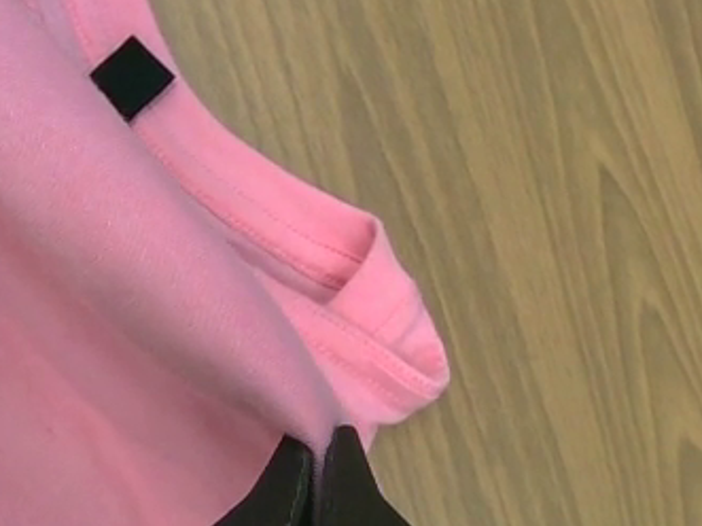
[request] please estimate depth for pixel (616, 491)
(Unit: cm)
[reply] 25.4 cm
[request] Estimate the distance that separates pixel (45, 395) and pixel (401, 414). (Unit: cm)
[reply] 9.1 cm
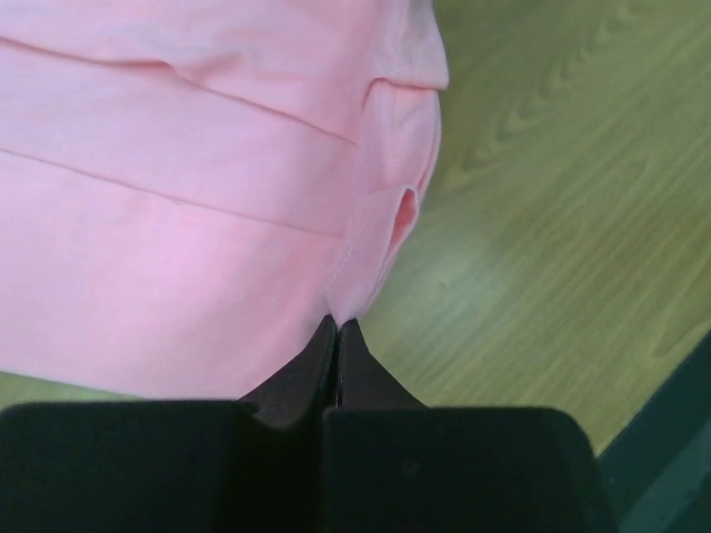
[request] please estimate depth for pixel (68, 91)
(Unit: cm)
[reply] 22.0 cm
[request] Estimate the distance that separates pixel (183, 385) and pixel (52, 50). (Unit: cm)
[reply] 18.4 cm
